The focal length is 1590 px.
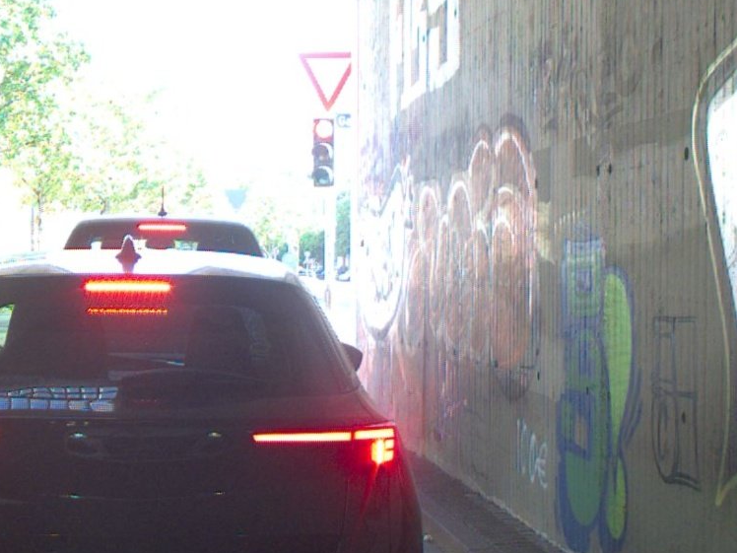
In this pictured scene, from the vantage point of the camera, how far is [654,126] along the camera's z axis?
701 cm

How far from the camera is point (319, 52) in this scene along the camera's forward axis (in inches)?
776

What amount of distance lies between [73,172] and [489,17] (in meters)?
61.0

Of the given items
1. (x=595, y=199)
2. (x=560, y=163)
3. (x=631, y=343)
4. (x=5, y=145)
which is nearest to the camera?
(x=631, y=343)

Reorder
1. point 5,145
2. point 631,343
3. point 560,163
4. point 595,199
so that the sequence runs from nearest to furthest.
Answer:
1. point 631,343
2. point 595,199
3. point 560,163
4. point 5,145

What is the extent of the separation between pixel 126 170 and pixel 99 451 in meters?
72.5

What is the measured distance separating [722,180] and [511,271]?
3335 mm

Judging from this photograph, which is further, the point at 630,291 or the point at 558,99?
the point at 558,99

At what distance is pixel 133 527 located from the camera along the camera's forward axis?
13.9 ft

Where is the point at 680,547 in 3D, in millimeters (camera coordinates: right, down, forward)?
(1254, 1044, 6624)

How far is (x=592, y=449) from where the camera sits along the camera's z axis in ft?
25.8

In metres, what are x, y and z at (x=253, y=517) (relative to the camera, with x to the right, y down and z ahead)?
(-0.31, 0.61, 4.24)

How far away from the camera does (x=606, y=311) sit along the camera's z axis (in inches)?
305

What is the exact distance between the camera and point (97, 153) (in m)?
64.6

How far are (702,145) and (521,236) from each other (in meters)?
2.96

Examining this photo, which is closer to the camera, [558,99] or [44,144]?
[558,99]

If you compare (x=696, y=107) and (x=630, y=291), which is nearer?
(x=696, y=107)

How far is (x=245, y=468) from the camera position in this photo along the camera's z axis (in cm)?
430

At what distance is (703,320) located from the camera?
6.44 m

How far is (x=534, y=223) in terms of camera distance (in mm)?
8998

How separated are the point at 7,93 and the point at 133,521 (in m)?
53.6

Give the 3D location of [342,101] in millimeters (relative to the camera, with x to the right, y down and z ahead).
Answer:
(-329, -2038, 19421)

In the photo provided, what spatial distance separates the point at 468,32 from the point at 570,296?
9.77 ft
